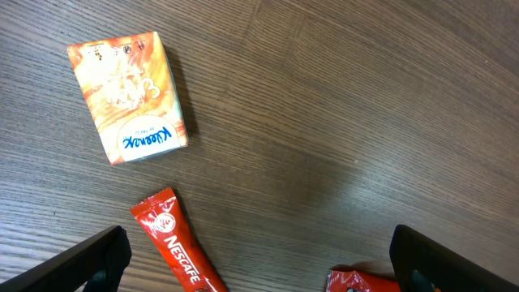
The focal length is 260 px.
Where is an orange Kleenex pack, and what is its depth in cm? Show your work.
Location: (119, 65)
Endpoints: (112, 39), (146, 155)
Apparent size = √((146 − 112)² + (155 − 39)²) = 121 px
Actual size ≈ 7.2 cm
Distance from the camera = focal length × actual size / apparent size = 260 × 7.2 / 121 = 15.5 cm
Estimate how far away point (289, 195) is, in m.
0.232
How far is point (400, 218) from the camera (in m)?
0.270
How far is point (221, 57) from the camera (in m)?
0.197
